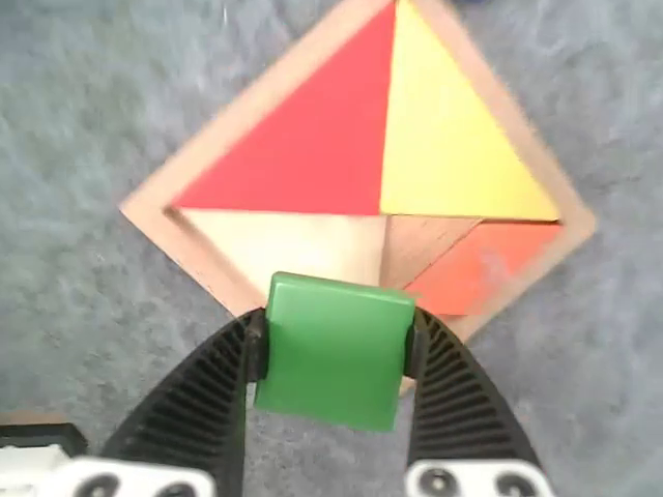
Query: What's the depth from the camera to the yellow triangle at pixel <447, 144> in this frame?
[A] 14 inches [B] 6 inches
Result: [B]
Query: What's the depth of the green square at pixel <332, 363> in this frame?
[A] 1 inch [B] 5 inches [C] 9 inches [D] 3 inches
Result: [B]
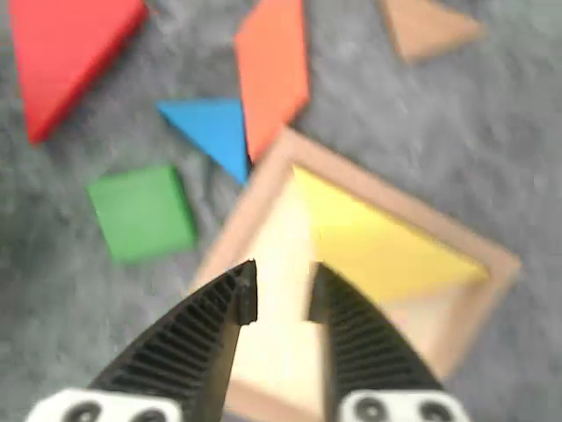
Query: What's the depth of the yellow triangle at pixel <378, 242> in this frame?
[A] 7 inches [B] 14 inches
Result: [A]
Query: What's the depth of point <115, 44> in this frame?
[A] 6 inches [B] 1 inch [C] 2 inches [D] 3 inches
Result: [A]
